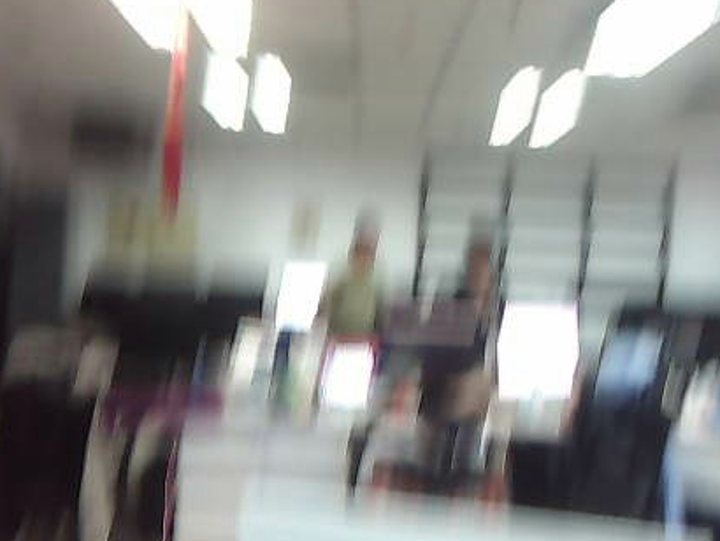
In this photo, of the surface at (x=308, y=187) and the surface at (x=253, y=39), the more distant one is the surface at (x=308, y=187).
The distance from the surface at (x=647, y=88) to the surface at (x=208, y=76) is 2.57 m.
The straight-line distance between the surface at (x=308, y=187) and the surface at (x=669, y=188) is 2.45 m.
The surface at (x=669, y=188) lies at roughly 5.28 m from the camera.
